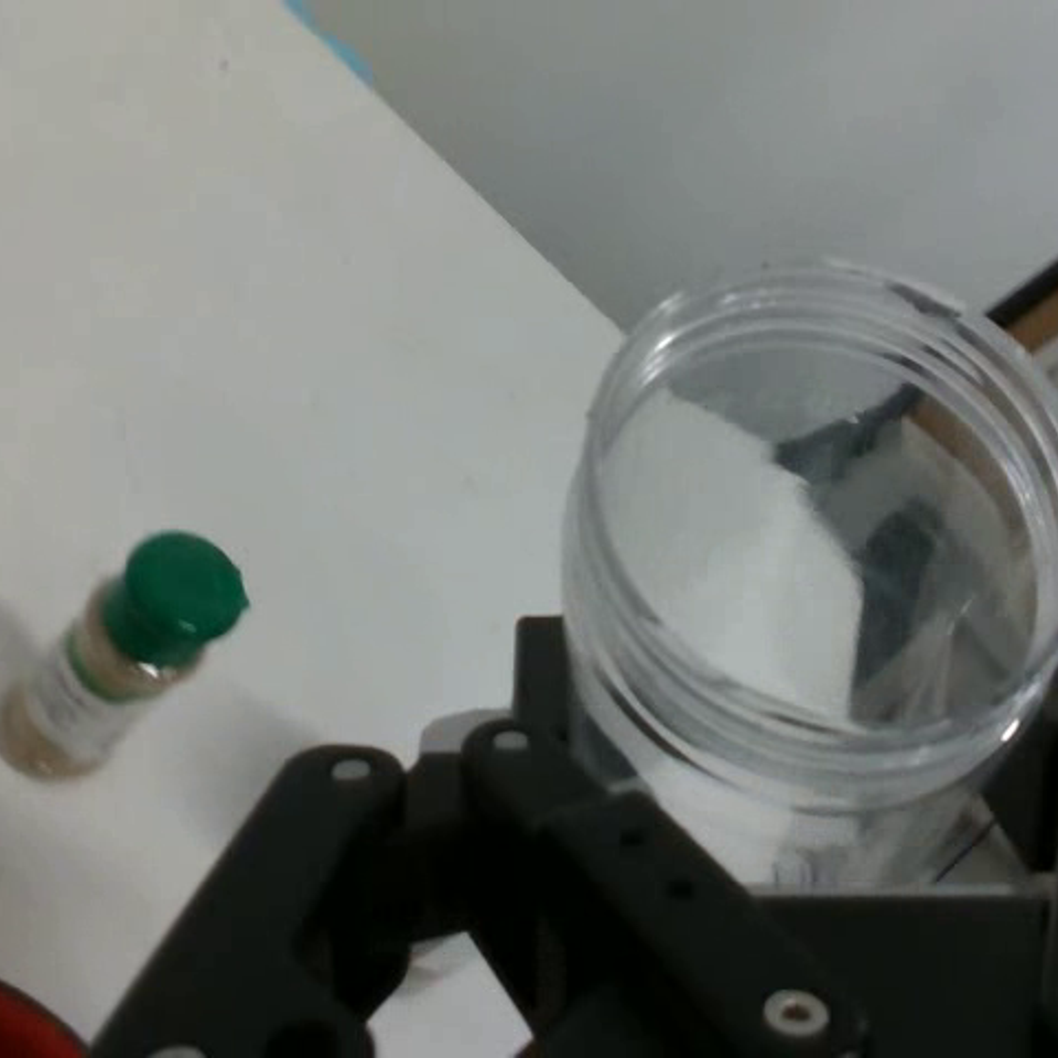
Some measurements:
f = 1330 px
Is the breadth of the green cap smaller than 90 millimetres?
Yep.
